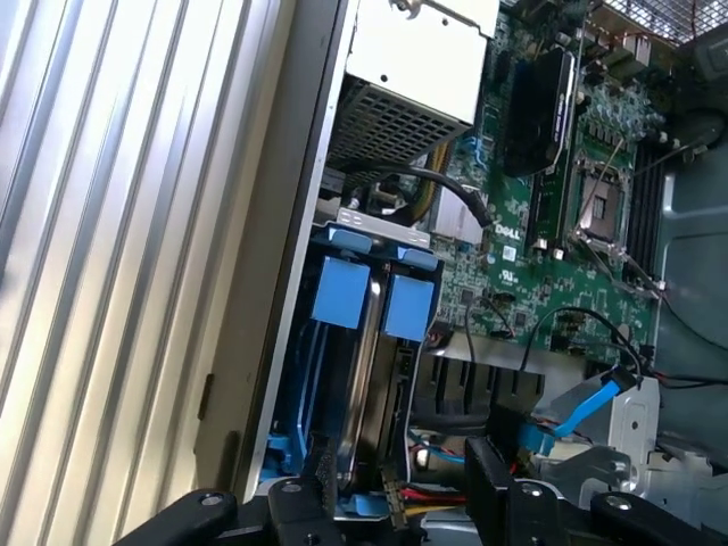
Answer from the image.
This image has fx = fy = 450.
**What depth would a depth sensor at the camera report for the green motherboard near (592, 205)? I need it in centimetres.**
42.6 centimeters

**Along the viewing direction, how far away is the silver power supply near (410, 68)? I need it in centimetres.**
18.9 centimeters

**At what distance from the camera does the case wall near (286, 286) appear? I need it in centimetres.**
16.3 centimeters

**Estimate how far from the lens the disk near (366, 381) is. I need it in centimetres.**
19.2 centimeters

**Give me the difference in range between the spot at (200, 314) and the spot at (378, 314), the first being farther. I need it in centimetres.**
12.0 centimeters

**Could you figure out which of the spot at (295, 131) and the spot at (81, 425) is farther away?**
The spot at (81, 425)

